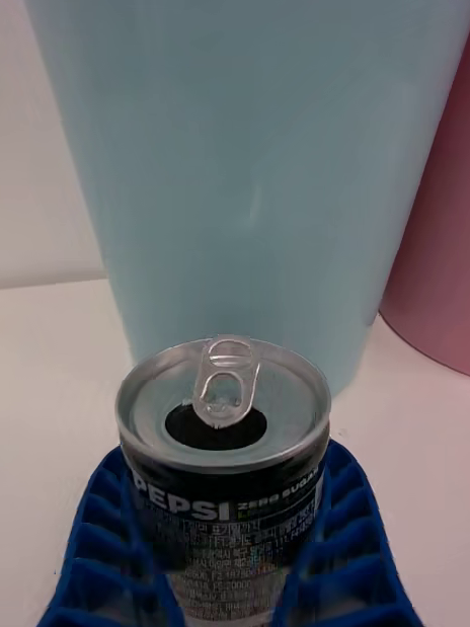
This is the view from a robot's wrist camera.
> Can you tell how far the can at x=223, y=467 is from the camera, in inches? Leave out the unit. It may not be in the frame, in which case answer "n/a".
3.3
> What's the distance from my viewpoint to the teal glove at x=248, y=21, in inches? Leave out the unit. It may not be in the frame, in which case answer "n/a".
n/a
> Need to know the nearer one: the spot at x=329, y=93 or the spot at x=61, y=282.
spot at x=329, y=93
